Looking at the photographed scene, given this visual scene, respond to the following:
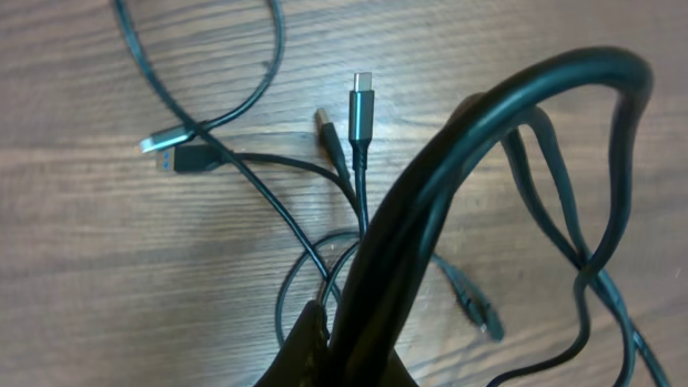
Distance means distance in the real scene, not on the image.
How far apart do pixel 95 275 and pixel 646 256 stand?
403 millimetres

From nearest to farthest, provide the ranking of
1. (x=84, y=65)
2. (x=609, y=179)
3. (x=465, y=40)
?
(x=84, y=65), (x=465, y=40), (x=609, y=179)

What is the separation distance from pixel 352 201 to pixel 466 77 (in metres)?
0.121

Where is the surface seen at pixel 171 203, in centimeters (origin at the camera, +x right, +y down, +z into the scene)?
(-10.9, 0.6, 22.7)

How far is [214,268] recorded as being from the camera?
9.17 inches

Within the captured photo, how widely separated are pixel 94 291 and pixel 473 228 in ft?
0.833

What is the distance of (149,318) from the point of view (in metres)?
0.228

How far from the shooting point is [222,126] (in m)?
0.230

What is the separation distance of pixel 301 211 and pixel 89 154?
13.4cm

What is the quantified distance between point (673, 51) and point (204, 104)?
0.358 metres

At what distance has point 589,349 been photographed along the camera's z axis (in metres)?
0.282

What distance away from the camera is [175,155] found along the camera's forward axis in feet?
0.740

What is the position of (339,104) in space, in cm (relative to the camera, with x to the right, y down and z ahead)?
(-0.3, -5.9, 24.2)

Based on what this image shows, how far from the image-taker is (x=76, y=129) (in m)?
0.216

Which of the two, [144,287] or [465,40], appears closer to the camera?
[144,287]

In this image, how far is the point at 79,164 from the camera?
0.218 metres

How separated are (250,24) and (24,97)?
139 mm

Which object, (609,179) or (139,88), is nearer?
(139,88)

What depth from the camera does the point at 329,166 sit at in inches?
9.55

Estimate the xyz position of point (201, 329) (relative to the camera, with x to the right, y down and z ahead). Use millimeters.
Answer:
(-92, 89, 233)

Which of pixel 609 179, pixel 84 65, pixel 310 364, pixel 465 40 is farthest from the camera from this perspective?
pixel 609 179

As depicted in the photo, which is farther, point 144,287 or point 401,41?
point 401,41

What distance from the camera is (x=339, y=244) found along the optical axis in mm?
246
